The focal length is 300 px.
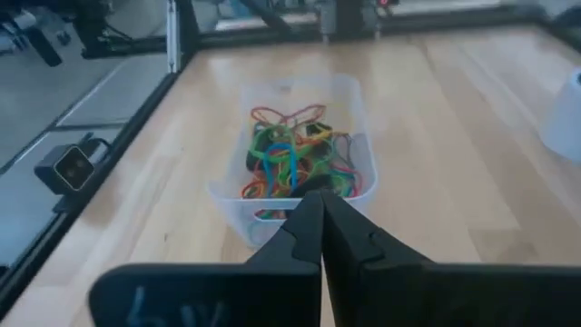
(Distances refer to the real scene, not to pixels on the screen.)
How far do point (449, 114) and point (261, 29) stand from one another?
1.510ft

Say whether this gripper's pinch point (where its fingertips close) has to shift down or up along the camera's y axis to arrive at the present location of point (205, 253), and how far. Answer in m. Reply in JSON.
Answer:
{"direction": "down", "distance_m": 0.069}

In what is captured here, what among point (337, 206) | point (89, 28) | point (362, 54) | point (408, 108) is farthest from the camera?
point (89, 28)

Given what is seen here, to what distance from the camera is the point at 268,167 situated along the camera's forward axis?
0.325 m

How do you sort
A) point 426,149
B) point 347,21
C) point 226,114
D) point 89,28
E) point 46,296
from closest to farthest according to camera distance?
point 46,296, point 426,149, point 226,114, point 347,21, point 89,28

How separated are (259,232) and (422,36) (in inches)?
22.46

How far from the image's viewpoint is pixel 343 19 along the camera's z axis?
0.618 metres

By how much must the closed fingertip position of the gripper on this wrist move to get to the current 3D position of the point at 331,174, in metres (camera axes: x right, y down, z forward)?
(0.033, -0.007, 0.202)

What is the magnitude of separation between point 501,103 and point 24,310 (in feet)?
1.974

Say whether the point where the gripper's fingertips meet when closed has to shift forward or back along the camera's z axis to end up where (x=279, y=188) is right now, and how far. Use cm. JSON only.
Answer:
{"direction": "forward", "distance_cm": 19.8}

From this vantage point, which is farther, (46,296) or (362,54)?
(362,54)

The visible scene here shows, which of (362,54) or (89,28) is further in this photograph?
(89,28)

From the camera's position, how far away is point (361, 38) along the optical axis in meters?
0.638

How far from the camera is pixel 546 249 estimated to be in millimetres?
256

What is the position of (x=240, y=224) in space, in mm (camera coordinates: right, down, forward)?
(-42, 51, 249)

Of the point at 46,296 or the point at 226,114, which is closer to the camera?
the point at 46,296

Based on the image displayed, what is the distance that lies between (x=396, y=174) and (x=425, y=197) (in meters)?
0.042

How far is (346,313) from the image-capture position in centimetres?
7.3

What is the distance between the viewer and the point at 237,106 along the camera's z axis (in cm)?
48.2

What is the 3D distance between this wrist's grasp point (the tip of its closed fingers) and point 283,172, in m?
0.208

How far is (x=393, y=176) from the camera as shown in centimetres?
33.6

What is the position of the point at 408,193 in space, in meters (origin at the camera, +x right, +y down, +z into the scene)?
(0.126, 0.032, 0.316)

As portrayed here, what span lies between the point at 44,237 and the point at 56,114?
2.116 metres

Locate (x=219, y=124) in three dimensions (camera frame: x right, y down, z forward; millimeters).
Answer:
(-107, -59, 447)

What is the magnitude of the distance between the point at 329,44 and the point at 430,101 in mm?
283

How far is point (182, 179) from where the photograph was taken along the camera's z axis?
0.368 m

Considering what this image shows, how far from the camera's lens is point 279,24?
653 mm
